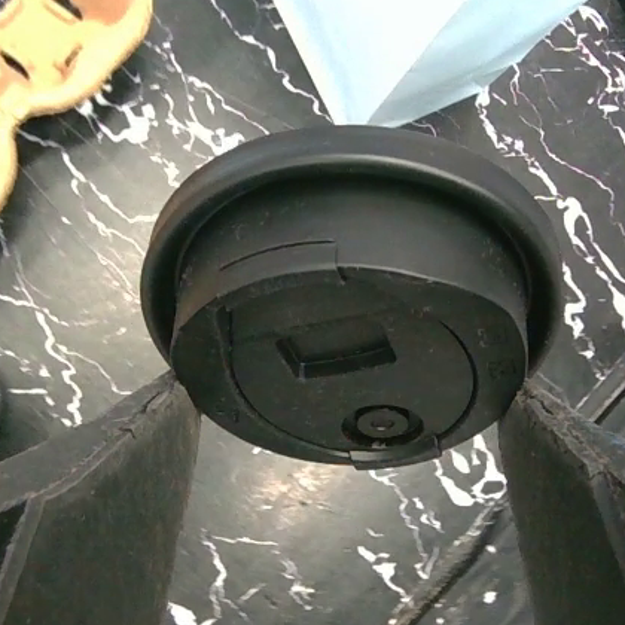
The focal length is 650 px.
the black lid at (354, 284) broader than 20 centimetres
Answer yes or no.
no
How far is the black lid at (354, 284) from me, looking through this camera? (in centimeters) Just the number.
10.7
